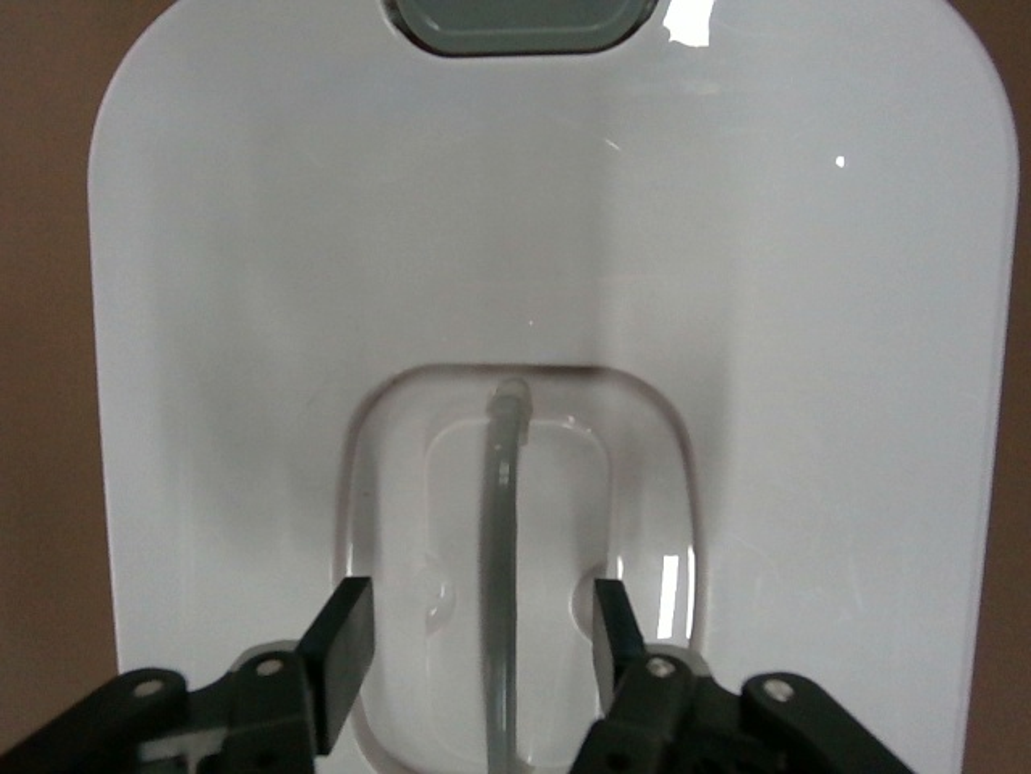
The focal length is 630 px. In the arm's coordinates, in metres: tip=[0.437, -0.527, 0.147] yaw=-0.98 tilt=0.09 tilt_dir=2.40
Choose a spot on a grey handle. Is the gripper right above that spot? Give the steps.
Grey handle: pixel (503, 534)
Spot straight below the gripper: (483, 623)
Gap right in the picture: about 0.006 m
Gap up in the picture: about 0.025 m
Picture right, in the arm's axes = (cos(yaw), sin(yaw)) = (cos(-0.98), sin(-0.98)) = (0.557, -0.830)
Picture up, in the arm's axes = (-sin(yaw), cos(yaw)) = (0.830, 0.557)
Move = gap right * picture right + gap up * picture up = 0.006 * (0.557, -0.830) + 0.025 * (0.830, 0.557) = (0.024, 0.009) m
New position = tip + move = (0.437, -0.527) + (0.024, 0.009) = (0.461, -0.518) m
Length of the move = sqrt(0.024^2 + 0.009^2) = 0.026 m
Lined up (within 0.02 m)? 0.026 >= 0.02, so no
